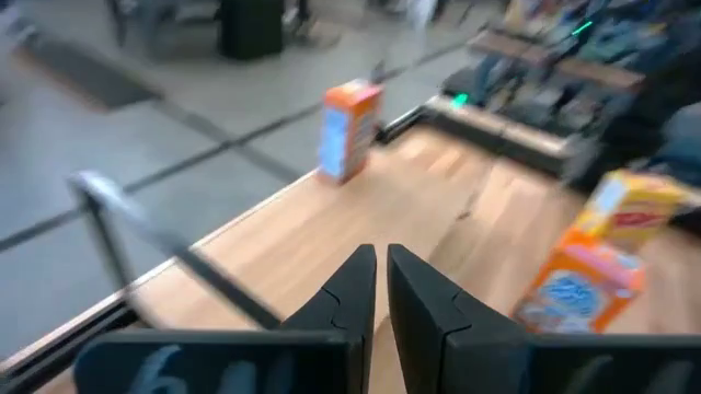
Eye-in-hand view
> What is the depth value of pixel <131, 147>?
Seen from the camera, pixel <131, 147> lies at a depth of 2075 millimetres.
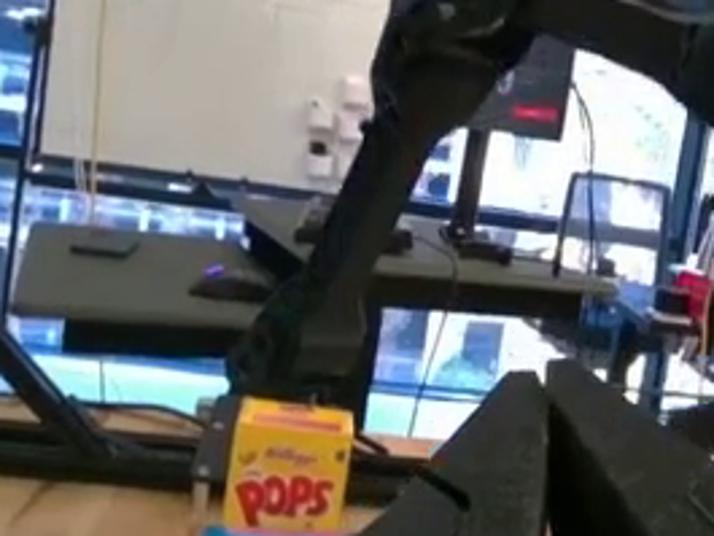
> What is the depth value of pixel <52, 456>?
Seen from the camera, pixel <52, 456> lies at a depth of 722 millimetres.
